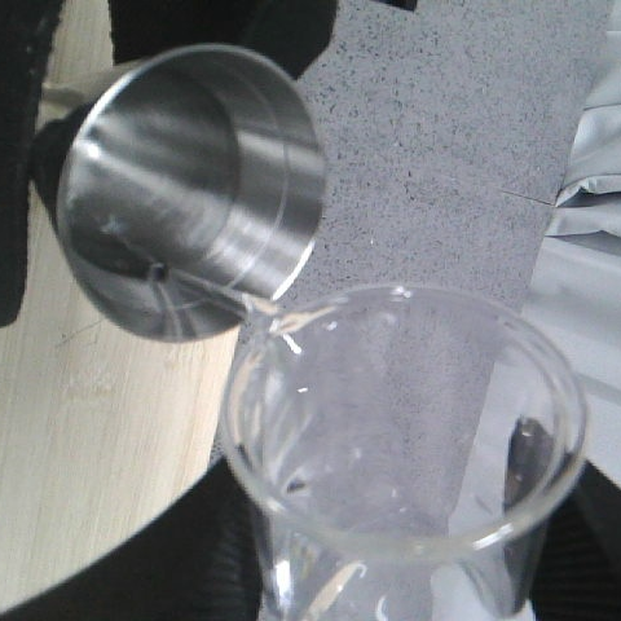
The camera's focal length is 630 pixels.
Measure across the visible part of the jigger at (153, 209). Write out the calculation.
Actual span ≈ 4.2 cm
Edge pixels: (63, 249), (318, 138)
Span in the image = √((318 − 63)² + (249 − 138)²) = 278 px
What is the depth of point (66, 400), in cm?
24.0
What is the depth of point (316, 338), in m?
0.086
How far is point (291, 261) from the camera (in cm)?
11.3
